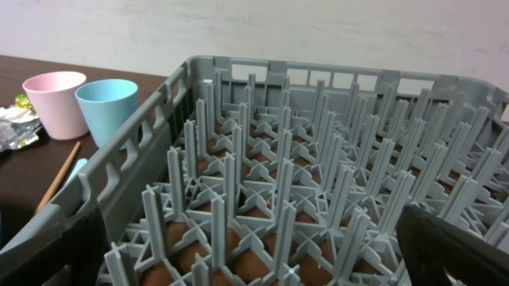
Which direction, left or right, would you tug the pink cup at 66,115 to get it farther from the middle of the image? left
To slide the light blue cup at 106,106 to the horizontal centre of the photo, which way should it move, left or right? right
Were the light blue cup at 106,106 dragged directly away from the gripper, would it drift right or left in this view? left
